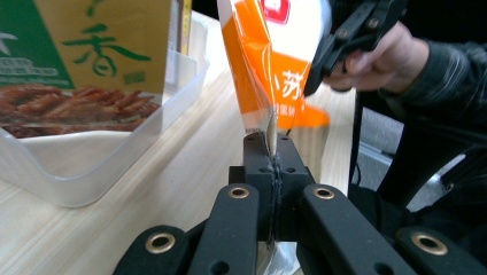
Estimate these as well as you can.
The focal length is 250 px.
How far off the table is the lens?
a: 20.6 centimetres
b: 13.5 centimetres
a
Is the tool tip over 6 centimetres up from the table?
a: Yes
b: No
a
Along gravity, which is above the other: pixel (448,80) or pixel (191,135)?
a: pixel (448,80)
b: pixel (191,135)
a
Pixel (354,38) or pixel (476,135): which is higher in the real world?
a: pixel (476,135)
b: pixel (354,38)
b
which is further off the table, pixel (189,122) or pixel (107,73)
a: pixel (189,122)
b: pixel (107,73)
b
